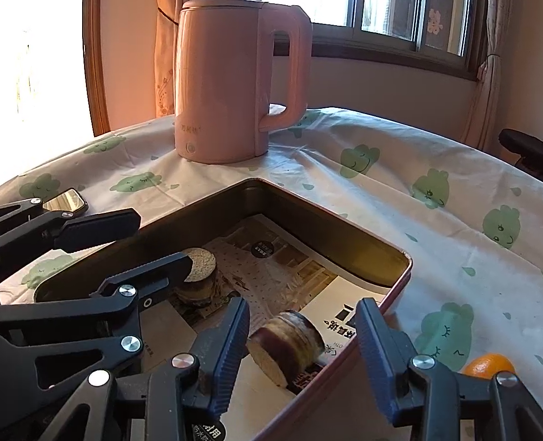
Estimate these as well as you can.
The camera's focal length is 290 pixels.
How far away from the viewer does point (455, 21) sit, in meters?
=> 1.404
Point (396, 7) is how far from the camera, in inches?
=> 47.7
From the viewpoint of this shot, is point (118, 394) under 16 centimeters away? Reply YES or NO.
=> YES
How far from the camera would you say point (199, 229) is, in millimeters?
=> 228
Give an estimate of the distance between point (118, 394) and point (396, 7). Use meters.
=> 1.839
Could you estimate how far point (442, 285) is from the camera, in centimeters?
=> 19.9
